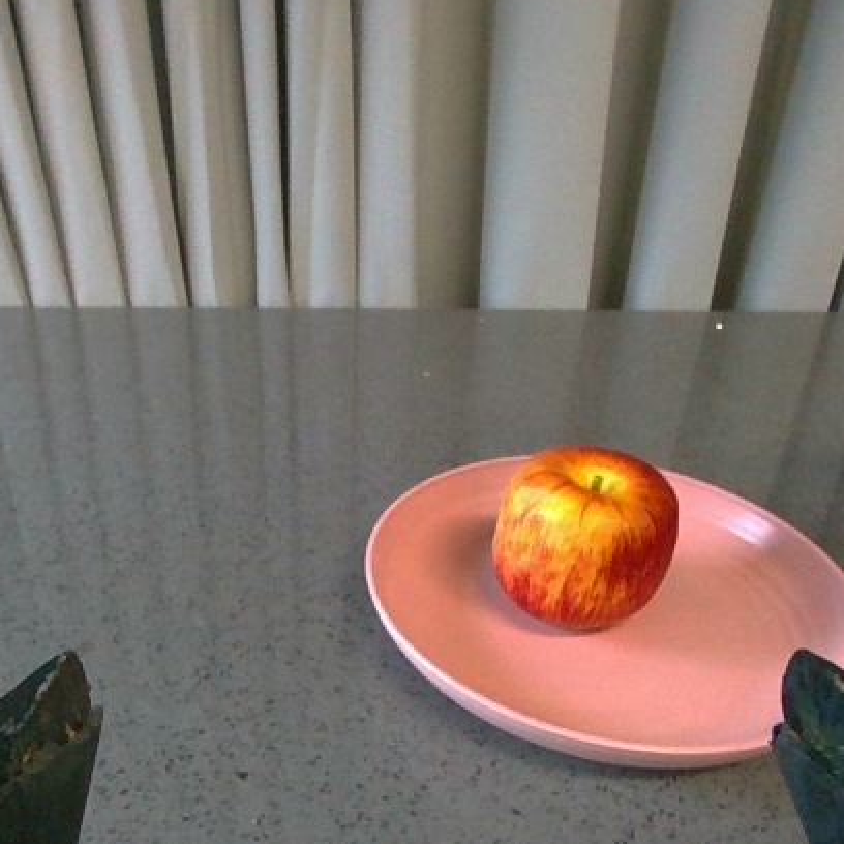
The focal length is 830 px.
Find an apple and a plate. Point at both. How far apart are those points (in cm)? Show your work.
Apple: at (584, 540), depth: about 30.2 cm
Plate: at (671, 685), depth: about 31.2 cm
Offset across the image: about 6.6 cm
Depth offset = 31.2 - 30.2 = 1.0 cm
Straight-line distance = sqrt(offset across the image^2 + depth offset^2) = sqrt(6.6^2 + 1.0^2) = 6.7 cm
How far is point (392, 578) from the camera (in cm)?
34.4
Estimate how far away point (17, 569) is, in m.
0.38
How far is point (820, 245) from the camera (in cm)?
68.8
